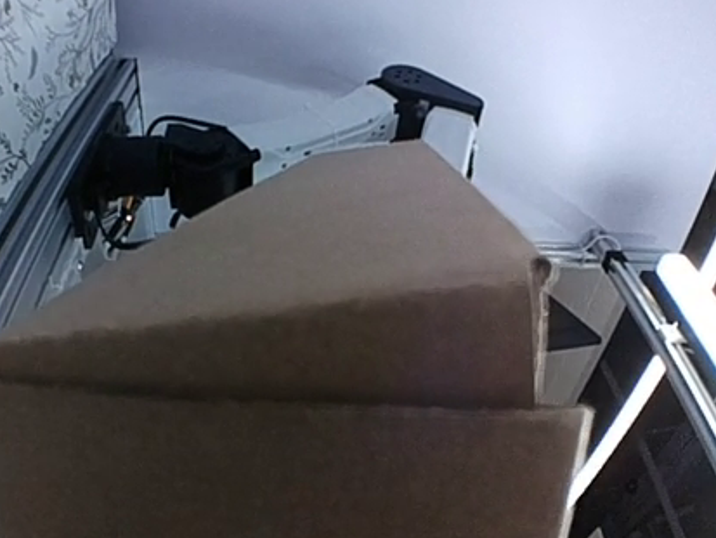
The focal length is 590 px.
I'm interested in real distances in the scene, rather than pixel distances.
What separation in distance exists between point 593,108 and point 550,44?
4.99 inches

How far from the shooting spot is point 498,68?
2.469ft

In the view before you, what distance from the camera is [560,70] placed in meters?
0.762

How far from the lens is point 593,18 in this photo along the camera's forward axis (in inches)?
28.31

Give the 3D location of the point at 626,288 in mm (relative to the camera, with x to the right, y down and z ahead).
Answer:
(441, 27, 905)

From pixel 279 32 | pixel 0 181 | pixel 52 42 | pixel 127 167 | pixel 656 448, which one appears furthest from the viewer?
pixel 656 448

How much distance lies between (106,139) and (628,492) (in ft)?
14.447

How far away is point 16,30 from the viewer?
13.15 inches

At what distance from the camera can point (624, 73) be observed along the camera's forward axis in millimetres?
774

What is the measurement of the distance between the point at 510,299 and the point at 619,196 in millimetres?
968

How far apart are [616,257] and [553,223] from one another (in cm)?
13.5

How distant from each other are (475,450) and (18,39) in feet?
1.365

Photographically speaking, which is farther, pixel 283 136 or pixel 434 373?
pixel 283 136

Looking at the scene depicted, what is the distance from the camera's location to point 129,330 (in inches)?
1.93

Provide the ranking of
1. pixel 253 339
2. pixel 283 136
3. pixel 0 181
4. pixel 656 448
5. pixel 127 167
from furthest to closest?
pixel 656 448 > pixel 283 136 > pixel 127 167 > pixel 0 181 > pixel 253 339

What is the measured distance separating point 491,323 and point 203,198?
1.700 feet

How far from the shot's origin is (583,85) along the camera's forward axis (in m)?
0.781

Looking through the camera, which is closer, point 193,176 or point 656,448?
point 193,176

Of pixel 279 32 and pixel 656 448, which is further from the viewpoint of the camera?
pixel 656 448

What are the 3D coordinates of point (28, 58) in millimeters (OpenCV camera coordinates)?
(-232, -157, 362)

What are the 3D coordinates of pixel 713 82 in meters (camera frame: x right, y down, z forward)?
(0.565, -0.295, 0.794)

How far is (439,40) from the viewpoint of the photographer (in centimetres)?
72.0

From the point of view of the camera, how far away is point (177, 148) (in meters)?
0.523
